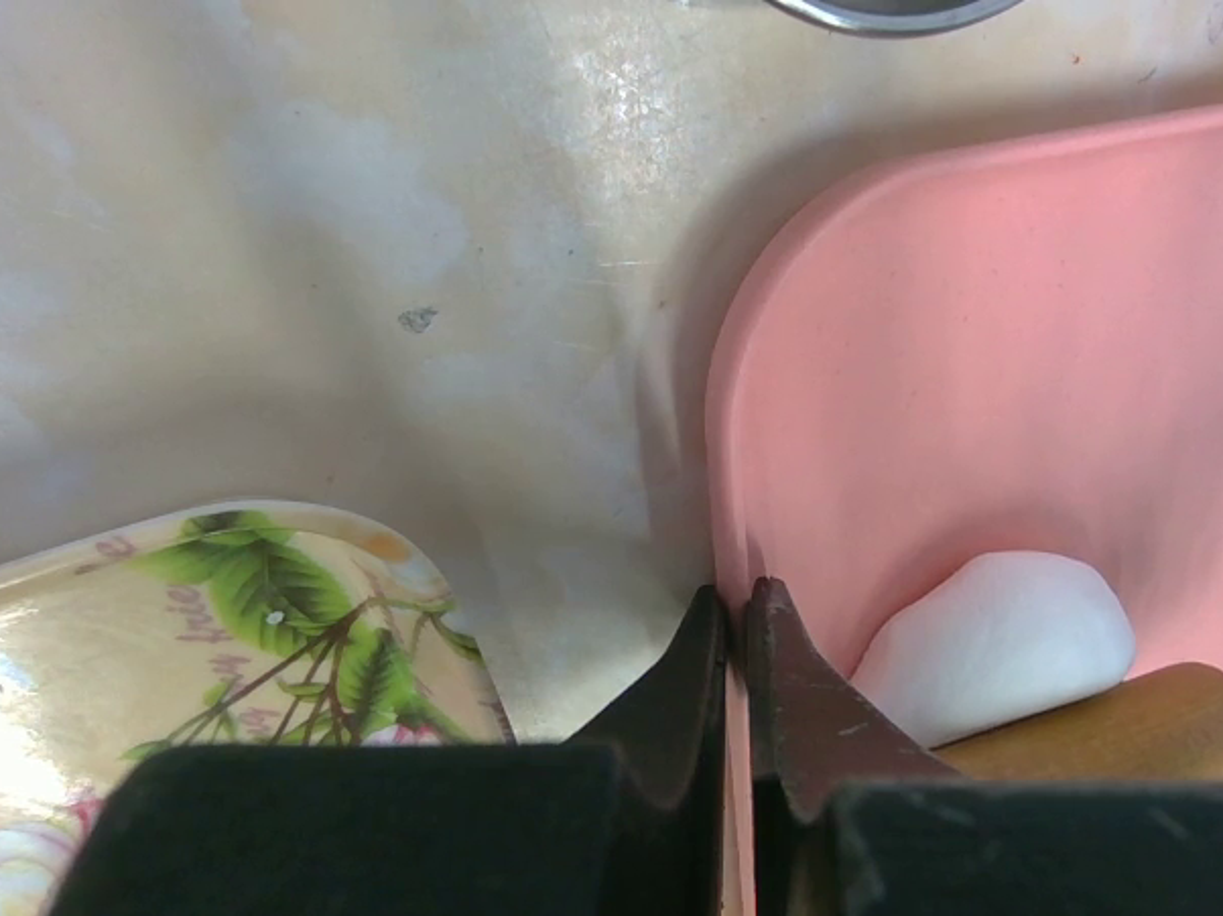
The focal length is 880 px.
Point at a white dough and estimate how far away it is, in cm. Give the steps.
Pixel: (1006, 644)
Endpoints: (963, 567), (1012, 720)
Apparent span = √((1012 - 963)² + (720 - 567)²) = 161 px
Actual span ≈ 3.1 cm
Depth = focal length × actual span / apparent span = 880 × 3.1 / 161 = 16.9 cm
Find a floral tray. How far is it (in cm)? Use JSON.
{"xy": [242, 620], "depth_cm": 10.9}
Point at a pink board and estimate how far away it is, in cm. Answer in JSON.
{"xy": [1091, 346], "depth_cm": 17.0}
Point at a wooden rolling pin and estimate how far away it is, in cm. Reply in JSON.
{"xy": [1169, 730], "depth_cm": 17.5}
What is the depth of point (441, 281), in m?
0.106
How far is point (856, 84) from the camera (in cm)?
12.2
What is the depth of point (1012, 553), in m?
0.183
